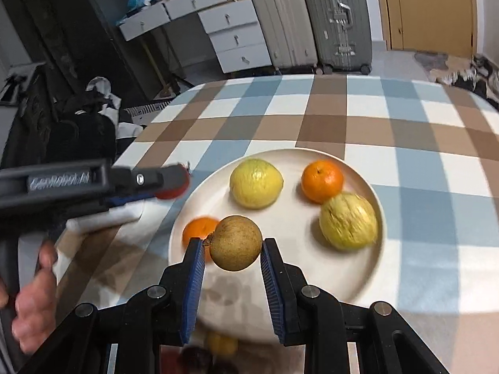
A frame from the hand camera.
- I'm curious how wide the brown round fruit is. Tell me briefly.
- I'd estimate 28 mm.
